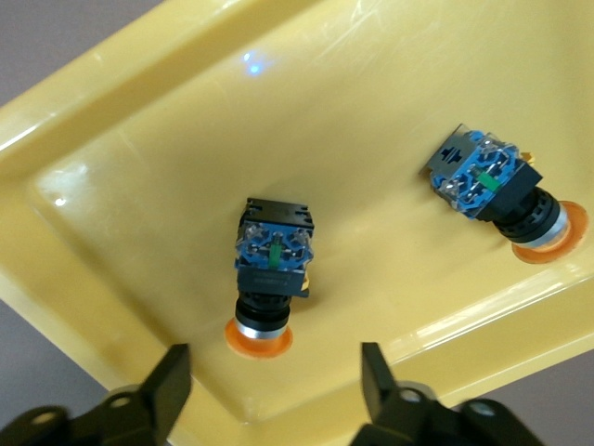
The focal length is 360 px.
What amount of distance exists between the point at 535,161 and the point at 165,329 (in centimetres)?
23.1

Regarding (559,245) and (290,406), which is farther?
(290,406)

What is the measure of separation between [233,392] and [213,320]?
6.5 centimetres

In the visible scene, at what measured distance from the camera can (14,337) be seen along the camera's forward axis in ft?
0.696

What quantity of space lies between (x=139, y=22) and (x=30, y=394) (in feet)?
0.792

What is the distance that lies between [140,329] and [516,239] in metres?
0.213

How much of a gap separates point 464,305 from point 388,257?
6.6 cm

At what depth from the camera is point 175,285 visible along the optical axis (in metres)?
0.205

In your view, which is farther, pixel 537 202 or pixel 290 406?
pixel 290 406

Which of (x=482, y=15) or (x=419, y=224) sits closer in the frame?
(x=482, y=15)

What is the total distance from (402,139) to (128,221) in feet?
0.480

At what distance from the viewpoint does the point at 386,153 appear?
7.14 inches

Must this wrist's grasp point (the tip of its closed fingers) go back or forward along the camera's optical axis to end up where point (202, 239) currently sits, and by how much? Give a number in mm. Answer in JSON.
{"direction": "forward", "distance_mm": 30}

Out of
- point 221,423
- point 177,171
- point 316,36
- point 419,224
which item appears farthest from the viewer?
point 221,423

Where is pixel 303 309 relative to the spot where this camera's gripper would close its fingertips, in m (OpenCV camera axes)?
(0.014, -0.008, 0.056)

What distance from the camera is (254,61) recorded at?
15.9cm

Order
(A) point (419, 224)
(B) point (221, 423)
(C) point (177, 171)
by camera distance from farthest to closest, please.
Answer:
(B) point (221, 423)
(A) point (419, 224)
(C) point (177, 171)

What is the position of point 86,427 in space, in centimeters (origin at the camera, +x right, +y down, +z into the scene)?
(-6.2, 5.9, 10.4)

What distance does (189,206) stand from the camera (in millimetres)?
186

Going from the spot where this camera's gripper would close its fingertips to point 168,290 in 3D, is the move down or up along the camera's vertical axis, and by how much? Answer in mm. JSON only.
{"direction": "up", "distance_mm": 22}

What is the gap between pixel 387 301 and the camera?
8.74 inches

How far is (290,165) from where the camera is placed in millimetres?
180

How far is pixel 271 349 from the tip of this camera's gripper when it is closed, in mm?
29

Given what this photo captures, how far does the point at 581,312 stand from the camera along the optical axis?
219 mm

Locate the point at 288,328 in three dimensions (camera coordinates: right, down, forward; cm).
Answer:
(-0.6, 5.9, 20.3)

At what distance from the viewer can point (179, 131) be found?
16.9 cm

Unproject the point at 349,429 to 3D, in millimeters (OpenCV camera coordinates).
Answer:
(33, 135, 234)
